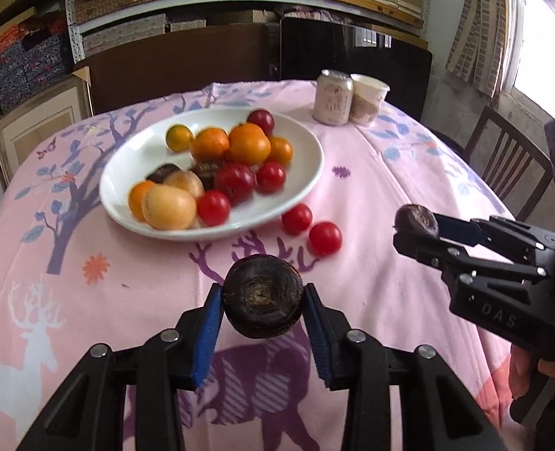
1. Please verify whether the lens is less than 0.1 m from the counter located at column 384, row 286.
No
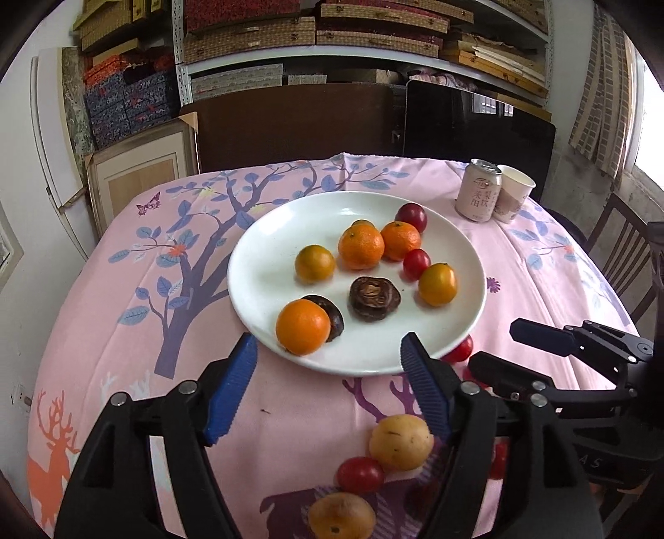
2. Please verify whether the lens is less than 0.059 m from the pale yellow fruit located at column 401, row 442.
No
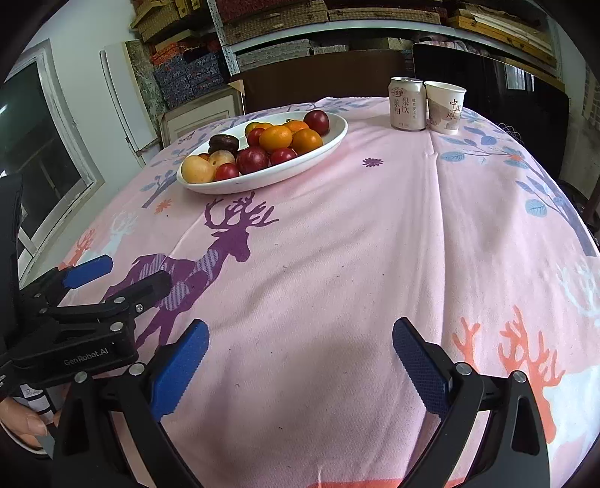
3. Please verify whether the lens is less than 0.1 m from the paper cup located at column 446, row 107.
No
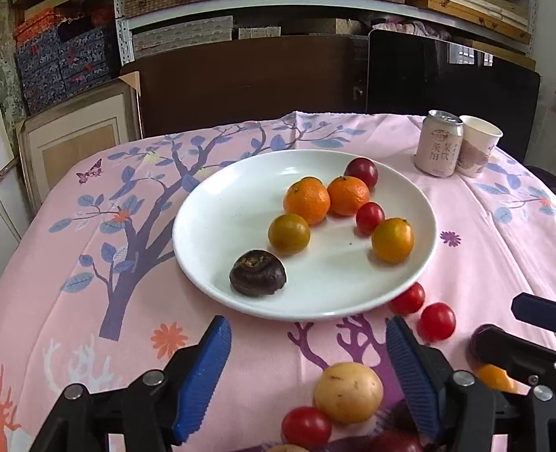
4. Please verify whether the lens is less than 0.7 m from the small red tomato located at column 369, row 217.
Yes
